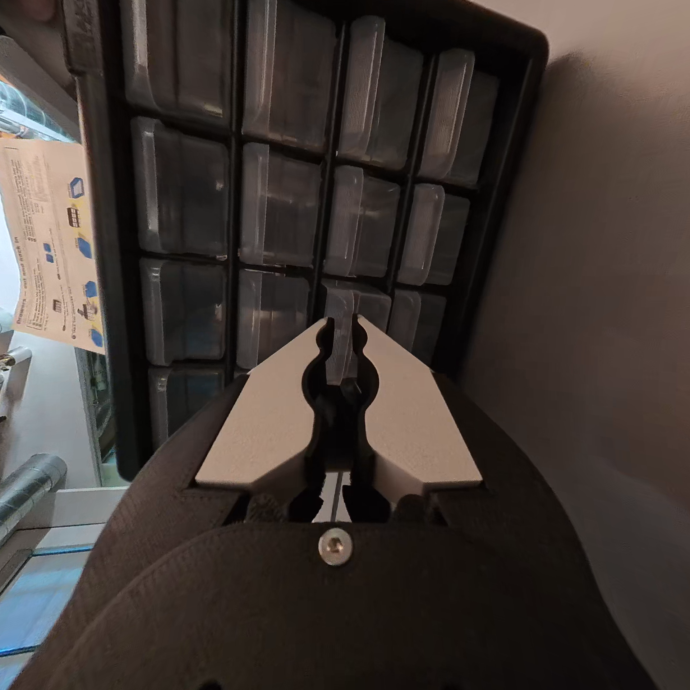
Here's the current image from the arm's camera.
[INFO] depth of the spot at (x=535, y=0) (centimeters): 16.6
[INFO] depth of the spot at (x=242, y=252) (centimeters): 15.3
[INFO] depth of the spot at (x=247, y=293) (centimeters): 15.8
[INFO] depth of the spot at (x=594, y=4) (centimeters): 13.3
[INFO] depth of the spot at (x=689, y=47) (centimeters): 10.1
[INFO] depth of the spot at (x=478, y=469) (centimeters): 6.6
